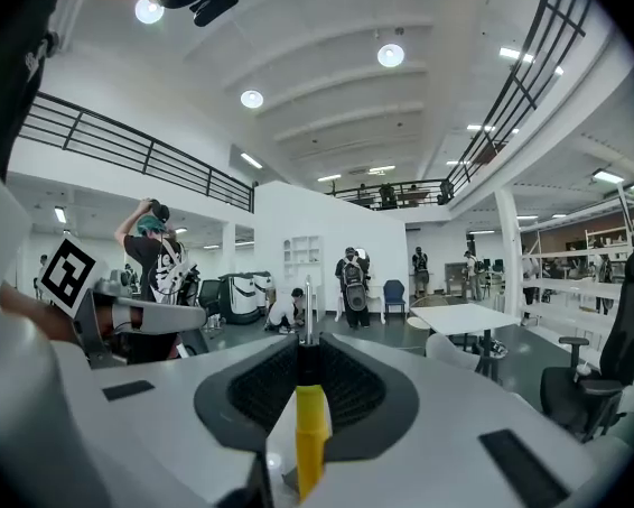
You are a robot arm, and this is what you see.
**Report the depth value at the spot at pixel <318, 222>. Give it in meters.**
4.00 m

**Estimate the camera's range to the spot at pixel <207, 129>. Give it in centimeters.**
346 cm

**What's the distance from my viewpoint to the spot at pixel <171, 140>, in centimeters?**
258 cm

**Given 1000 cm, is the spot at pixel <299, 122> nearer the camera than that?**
Yes

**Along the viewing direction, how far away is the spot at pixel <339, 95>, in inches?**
157 in

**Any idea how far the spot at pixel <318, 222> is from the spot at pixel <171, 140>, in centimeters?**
395 cm

